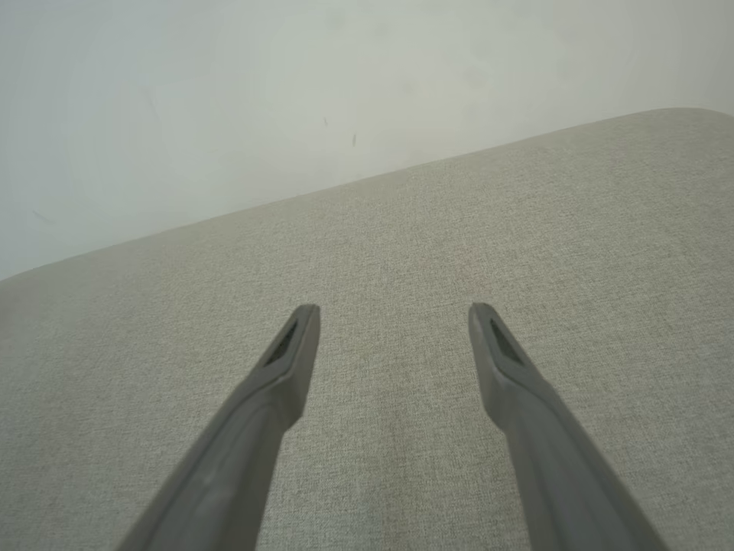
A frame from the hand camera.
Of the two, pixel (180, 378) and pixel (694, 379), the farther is pixel (180, 378).
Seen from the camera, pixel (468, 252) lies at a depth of 10 inches.
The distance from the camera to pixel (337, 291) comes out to 11 inches.
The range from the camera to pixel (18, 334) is 15 inches.
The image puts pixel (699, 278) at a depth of 8 inches.
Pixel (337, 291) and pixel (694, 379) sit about 8 inches from each other.
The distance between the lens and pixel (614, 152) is 12 inches.
